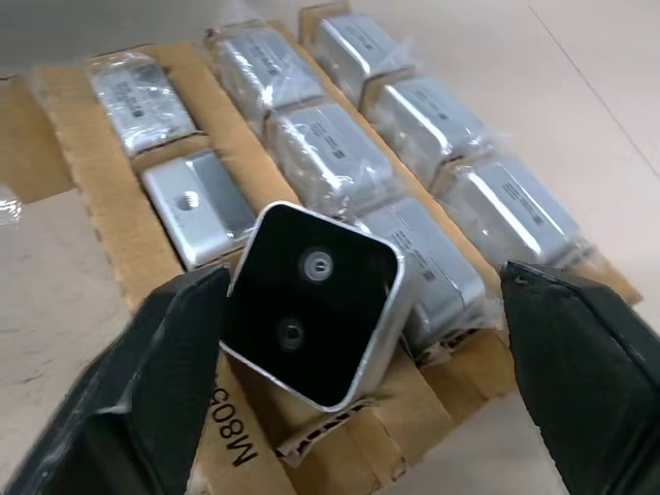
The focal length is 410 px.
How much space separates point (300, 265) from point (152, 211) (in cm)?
5.7

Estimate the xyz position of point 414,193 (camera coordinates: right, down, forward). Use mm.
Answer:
(29, -17, 134)

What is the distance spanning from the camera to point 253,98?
0.480ft

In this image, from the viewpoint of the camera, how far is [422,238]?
121mm

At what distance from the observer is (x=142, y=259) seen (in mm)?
119

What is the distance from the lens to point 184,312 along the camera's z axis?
0.07 metres

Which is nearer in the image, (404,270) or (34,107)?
(404,270)

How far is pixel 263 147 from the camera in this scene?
0.14 m

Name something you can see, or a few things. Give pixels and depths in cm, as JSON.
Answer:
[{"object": "wrapped cameras", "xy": [310, 144], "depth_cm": 13.3}, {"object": "cardboard", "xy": [104, 221], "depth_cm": 12.4}]

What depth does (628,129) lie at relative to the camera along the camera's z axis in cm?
23.3

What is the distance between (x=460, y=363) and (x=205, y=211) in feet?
0.30

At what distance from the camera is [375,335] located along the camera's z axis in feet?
0.30

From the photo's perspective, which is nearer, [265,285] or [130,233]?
[265,285]

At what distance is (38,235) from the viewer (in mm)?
160

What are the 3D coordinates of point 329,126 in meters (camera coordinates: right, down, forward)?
(0.002, -0.040, 0.137)

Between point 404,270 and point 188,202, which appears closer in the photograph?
point 404,270

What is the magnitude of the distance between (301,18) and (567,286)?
0.16m

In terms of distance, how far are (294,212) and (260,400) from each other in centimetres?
5.1
